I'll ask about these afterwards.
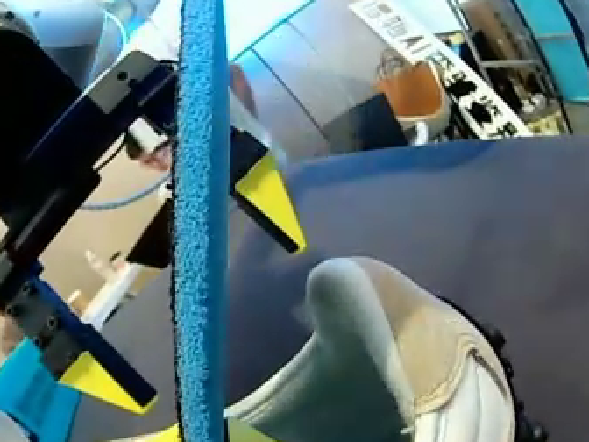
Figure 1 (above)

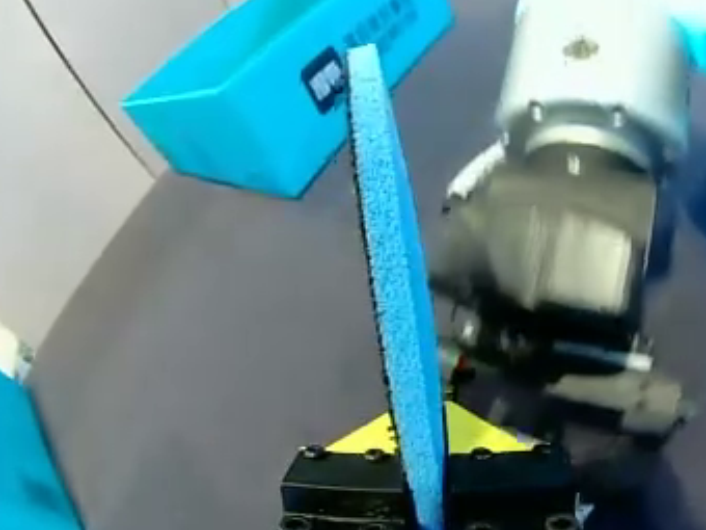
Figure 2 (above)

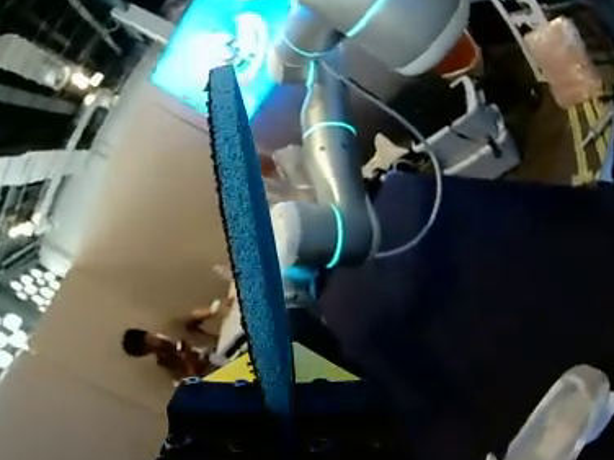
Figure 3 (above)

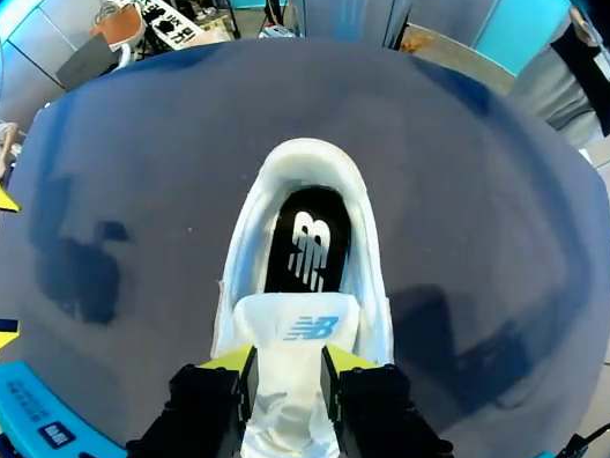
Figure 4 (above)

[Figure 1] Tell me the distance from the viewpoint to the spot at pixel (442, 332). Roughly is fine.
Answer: 8 cm
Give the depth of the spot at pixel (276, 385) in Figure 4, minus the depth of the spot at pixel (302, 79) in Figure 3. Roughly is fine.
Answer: -45 cm
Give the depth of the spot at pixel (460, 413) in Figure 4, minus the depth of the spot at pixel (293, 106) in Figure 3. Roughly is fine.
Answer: -183 cm
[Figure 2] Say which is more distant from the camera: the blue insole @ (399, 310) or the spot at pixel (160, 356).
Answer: The spot at pixel (160, 356)
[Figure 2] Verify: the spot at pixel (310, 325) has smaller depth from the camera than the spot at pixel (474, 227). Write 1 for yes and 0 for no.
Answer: 0
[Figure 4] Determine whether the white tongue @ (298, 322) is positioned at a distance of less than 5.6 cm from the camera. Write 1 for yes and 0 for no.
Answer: 0
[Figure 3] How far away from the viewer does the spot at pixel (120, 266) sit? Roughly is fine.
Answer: 235 cm
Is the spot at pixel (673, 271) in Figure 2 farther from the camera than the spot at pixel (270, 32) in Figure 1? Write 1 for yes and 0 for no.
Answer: 0
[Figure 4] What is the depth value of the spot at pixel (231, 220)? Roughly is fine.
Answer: 23 cm
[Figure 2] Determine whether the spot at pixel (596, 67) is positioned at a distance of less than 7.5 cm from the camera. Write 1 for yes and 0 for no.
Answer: 0
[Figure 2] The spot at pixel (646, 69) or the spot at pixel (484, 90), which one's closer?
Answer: The spot at pixel (646, 69)
